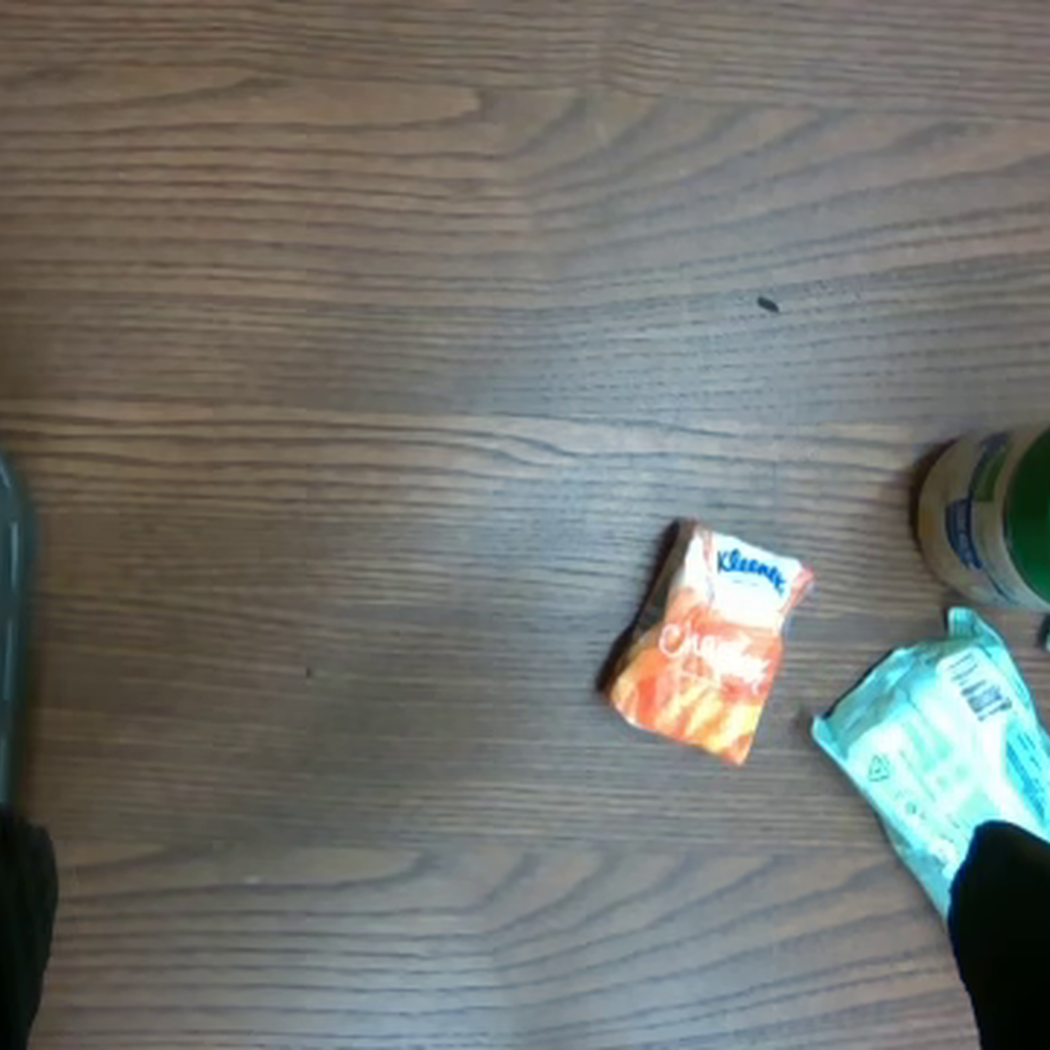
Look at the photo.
[request] How far away does the orange tissue pack sit from the point where this was shot, in cm?
[reply] Its depth is about 32.8 centimeters.
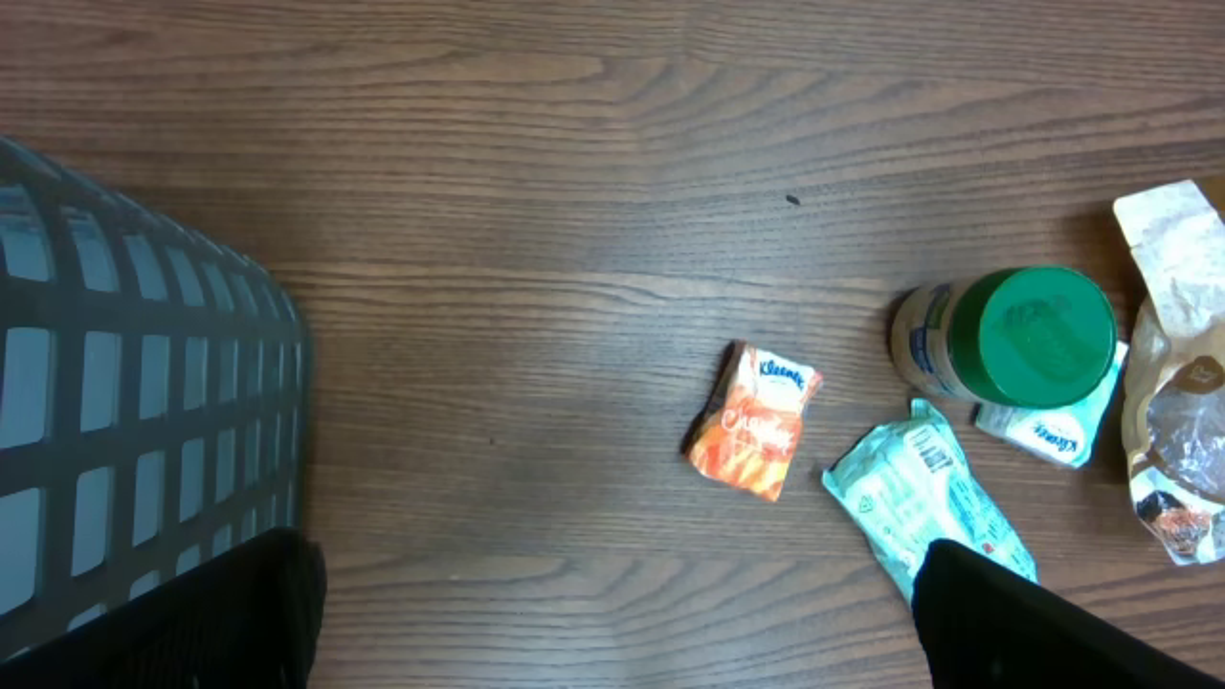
[request] How far away does the orange tissue pack sit from the point where this was shot, in cm?
[reply] Its depth is about 32.8 centimeters.
